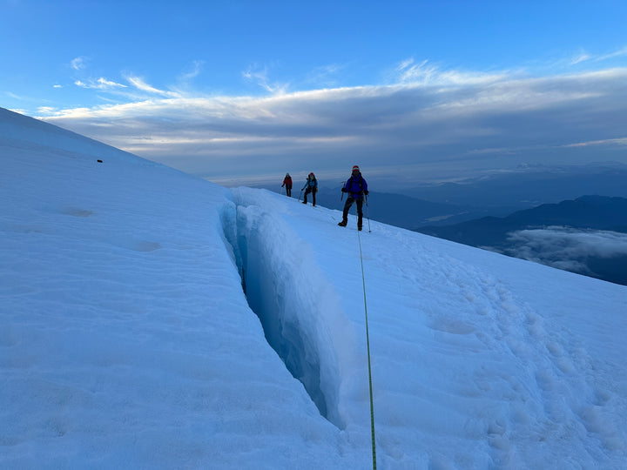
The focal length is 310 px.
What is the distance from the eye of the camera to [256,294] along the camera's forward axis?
32.7 feet

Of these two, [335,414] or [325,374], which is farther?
[325,374]

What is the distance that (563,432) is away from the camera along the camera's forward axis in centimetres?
291

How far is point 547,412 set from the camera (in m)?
3.16

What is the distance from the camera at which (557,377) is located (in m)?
3.80

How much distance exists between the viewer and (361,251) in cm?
799

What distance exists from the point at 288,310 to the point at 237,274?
127 centimetres

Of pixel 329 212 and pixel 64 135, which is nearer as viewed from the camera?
pixel 329 212

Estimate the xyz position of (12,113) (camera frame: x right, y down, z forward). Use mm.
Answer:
(-23120, -9335, 23828)

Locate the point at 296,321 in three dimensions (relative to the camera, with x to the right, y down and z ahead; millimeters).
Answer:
(-320, 1633, 5844)

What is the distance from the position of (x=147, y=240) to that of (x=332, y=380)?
4740 mm

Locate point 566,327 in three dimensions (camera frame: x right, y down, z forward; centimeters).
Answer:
(438, 161, 537)

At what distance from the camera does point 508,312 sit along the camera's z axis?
226 inches

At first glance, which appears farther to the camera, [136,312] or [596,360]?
[596,360]

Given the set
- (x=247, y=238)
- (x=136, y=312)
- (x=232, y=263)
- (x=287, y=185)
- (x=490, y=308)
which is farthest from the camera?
(x=287, y=185)

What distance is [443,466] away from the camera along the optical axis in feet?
8.04

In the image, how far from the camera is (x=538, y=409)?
3.16 meters

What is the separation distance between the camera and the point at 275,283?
25.7ft

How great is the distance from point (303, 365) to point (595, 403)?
3778mm

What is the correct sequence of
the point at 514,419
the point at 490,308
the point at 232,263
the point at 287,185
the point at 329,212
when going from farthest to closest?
the point at 287,185 → the point at 329,212 → the point at 232,263 → the point at 490,308 → the point at 514,419

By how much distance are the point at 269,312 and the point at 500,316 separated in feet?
17.4

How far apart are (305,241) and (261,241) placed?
2.87m

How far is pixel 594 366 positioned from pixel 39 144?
2366cm
